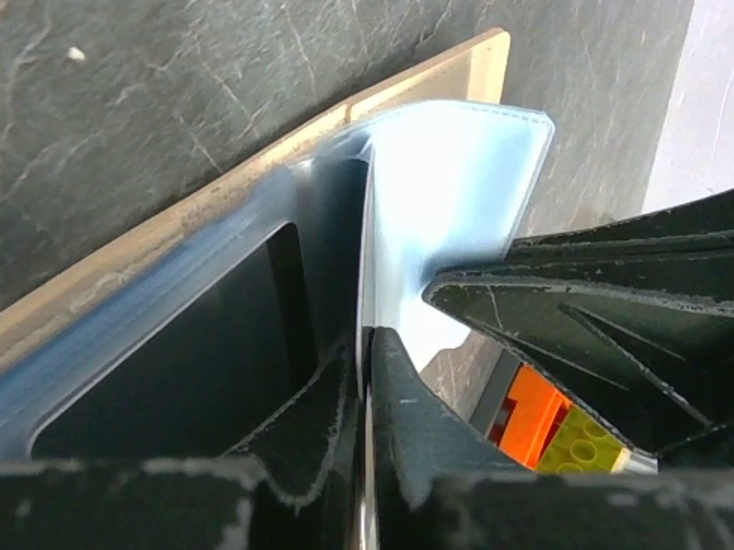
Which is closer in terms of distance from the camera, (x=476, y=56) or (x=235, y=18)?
(x=235, y=18)

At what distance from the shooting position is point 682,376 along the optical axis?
16.5 centimetres

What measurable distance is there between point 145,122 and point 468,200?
8.7 centimetres

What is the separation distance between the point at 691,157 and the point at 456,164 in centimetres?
49.0

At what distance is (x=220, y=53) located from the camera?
3.77 inches

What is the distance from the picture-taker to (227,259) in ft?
0.366

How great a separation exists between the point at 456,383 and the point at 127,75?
0.661 feet

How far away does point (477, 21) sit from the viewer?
16.6 centimetres

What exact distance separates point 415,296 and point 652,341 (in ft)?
0.199

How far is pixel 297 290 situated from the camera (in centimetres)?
13.1

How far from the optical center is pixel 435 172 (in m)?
0.150

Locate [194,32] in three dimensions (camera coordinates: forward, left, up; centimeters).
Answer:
(9.1, 2.4, 3.4)

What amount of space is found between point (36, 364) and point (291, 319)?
5.4 cm

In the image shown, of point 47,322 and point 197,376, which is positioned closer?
point 47,322

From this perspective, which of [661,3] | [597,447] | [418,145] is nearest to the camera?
[418,145]

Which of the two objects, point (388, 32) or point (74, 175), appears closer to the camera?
point (74, 175)

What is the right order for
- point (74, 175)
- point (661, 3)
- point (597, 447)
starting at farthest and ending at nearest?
point (661, 3)
point (597, 447)
point (74, 175)

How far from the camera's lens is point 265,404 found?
134 mm

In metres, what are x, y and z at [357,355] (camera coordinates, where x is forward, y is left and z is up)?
(0.122, 0.002, -0.015)

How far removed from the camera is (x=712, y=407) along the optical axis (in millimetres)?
161

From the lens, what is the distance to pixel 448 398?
0.257 metres

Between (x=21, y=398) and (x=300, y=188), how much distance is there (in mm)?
59

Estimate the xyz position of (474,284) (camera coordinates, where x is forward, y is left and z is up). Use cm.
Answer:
(16.2, -2.7, -0.2)
